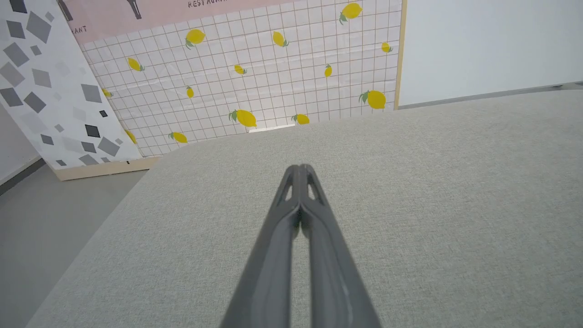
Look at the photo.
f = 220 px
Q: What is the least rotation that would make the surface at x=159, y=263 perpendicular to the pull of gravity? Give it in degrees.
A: 0
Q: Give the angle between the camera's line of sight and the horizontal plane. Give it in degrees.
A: 38
